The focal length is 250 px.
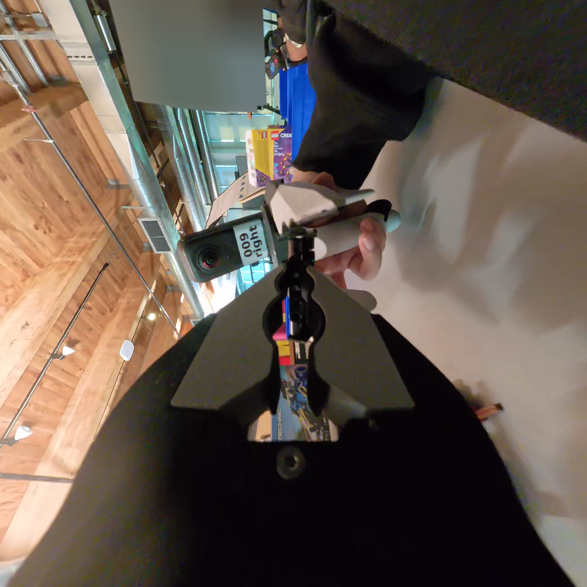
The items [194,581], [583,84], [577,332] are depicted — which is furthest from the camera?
[577,332]

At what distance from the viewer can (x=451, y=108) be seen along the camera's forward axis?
0.165 metres

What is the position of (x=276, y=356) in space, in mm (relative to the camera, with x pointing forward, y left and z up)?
(78, 5, -20)

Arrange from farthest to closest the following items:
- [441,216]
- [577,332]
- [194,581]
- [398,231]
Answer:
[398,231], [441,216], [577,332], [194,581]

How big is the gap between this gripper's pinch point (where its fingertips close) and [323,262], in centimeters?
7.2

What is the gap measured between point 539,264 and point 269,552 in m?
0.149

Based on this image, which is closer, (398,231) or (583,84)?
(583,84)

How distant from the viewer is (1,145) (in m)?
2.026

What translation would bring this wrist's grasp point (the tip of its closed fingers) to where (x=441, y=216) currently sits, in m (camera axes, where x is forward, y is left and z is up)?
(0.026, -0.107, 0.041)

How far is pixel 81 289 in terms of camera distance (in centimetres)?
326.9

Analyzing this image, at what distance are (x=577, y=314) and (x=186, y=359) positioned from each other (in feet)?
0.495

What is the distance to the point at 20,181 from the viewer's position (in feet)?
8.225

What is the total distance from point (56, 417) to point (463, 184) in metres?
4.206

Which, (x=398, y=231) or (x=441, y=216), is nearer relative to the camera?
(x=441, y=216)

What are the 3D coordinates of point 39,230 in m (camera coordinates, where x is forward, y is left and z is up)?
(2.707, 2.788, 0.694)

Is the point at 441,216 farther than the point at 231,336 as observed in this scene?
Yes

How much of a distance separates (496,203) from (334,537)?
0.166 metres

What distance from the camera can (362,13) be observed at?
86 mm

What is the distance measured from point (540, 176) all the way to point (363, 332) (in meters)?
0.112

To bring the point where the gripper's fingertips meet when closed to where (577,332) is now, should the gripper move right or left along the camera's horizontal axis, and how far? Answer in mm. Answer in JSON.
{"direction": "right", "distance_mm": 115}

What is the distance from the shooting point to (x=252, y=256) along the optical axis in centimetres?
25.0

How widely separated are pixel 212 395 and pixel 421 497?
51 mm

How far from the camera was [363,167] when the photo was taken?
0.232m

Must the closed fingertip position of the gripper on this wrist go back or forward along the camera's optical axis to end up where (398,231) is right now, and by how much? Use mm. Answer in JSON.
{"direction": "forward", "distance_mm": 91}

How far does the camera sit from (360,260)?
0.711 feet

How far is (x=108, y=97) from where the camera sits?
2.714m

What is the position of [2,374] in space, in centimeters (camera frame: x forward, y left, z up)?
(200.6, 237.0, -66.4)
